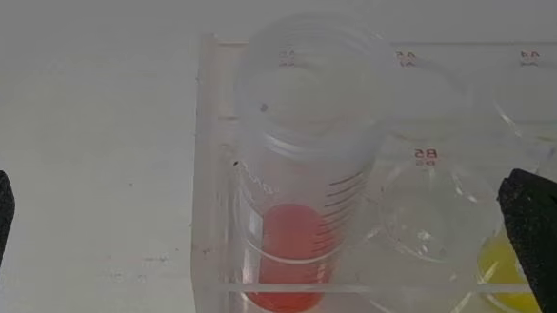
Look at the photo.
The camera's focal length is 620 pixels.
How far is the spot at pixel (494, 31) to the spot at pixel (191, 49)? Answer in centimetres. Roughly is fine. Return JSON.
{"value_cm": 14}

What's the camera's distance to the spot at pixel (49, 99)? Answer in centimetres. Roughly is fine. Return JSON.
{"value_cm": 27}

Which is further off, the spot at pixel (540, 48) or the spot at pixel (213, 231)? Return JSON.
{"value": "spot at pixel (540, 48)"}

